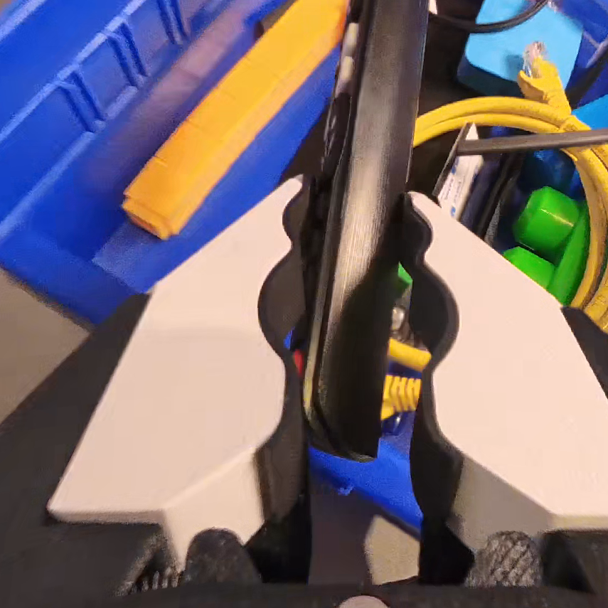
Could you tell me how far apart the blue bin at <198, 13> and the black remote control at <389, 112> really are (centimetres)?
approximately 12.4 centimetres

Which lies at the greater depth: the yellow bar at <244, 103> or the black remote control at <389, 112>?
the yellow bar

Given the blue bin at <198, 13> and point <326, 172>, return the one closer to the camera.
point <326, 172>

